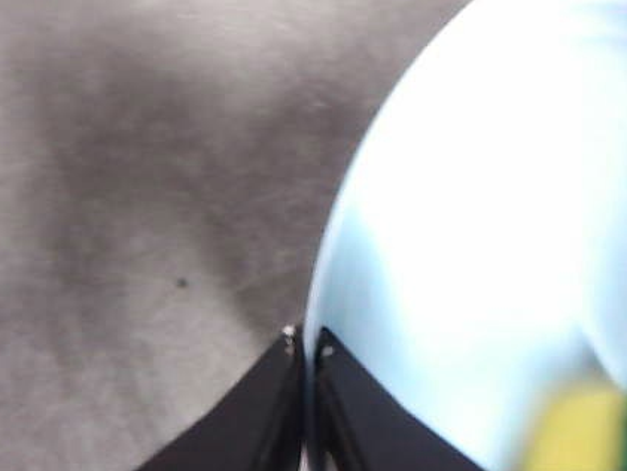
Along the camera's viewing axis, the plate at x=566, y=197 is 17 cm out.
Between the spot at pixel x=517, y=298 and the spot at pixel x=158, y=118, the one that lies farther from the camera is the spot at pixel x=158, y=118.
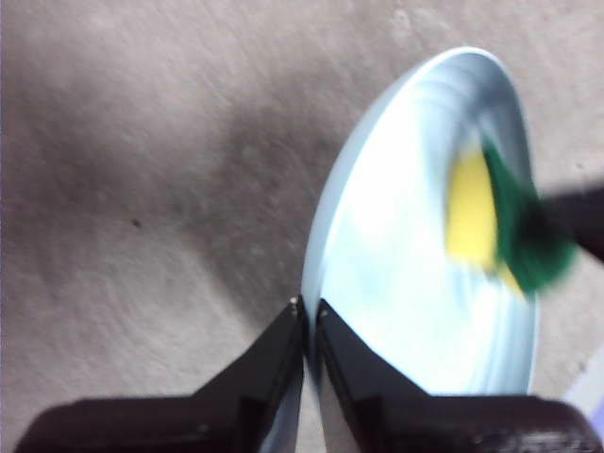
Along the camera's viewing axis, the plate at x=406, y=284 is 18 cm out.
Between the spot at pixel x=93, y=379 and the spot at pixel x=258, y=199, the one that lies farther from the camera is the spot at pixel x=258, y=199.
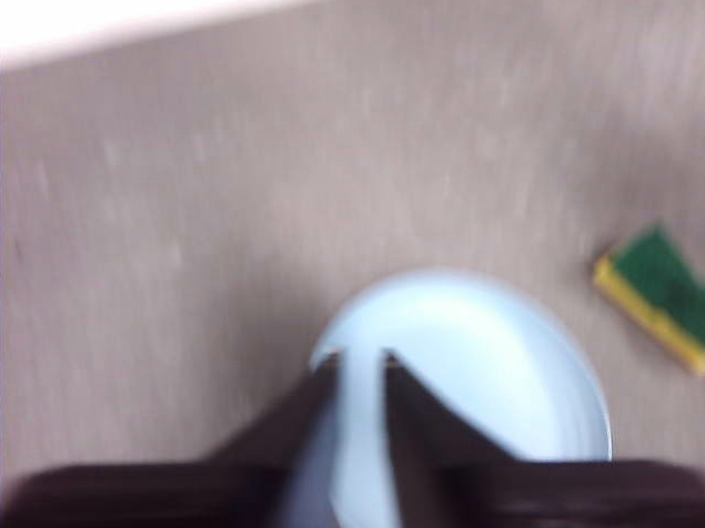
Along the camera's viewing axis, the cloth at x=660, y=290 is 38 cm out.
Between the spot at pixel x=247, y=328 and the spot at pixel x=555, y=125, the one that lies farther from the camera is the spot at pixel x=555, y=125.
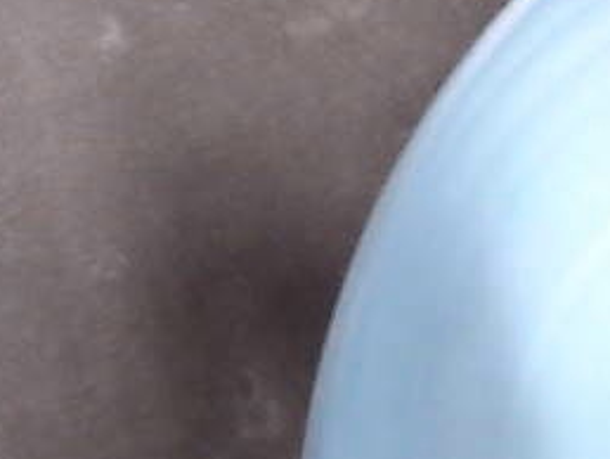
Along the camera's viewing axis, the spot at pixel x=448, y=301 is 15 cm out.
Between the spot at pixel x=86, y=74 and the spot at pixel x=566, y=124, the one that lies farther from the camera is the spot at pixel x=86, y=74.
